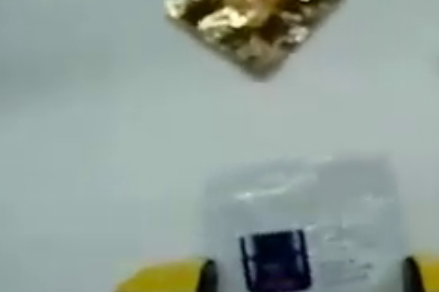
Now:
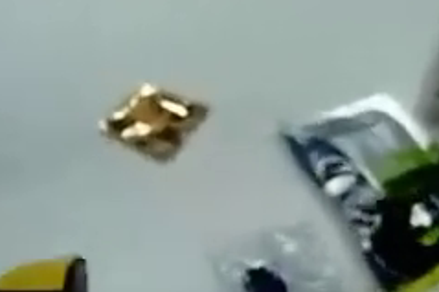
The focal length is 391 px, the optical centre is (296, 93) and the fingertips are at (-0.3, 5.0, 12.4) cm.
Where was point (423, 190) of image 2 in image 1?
out of view
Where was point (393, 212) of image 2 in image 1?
out of view
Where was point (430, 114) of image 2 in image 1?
out of view
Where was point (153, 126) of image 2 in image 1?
[250, 14]
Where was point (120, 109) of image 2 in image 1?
out of view
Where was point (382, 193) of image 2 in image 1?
out of view
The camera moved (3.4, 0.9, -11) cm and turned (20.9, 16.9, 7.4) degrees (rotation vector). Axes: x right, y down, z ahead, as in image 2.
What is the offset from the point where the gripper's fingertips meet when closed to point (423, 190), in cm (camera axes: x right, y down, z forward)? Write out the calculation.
Same point in image 1: out of view, so can't triangulate
Depth: about 26.2 cm
Right of the camera: about 9.1 cm
Down from the camera: about 6.8 cm
From the fingertips = (right, down, depth) - fingertips = (9.1, 6.8, 26.2) - (-0.3, 5.0, 12.4) = (9.4, 1.8, 13.8) cm
Between the fingers? no
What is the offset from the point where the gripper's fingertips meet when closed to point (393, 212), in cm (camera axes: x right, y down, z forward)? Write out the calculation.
Same point in image 1: out of view, so can't triangulate
Depth: about 24.5 cm
Right of the camera: about 6.5 cm
Down from the camera: about 7.8 cm
From the fingertips = (right, down, depth) - fingertips = (6.5, 7.8, 24.5) - (-0.3, 5.0, 12.4) = (6.8, 2.8, 12.1) cm
Between the fingers? no
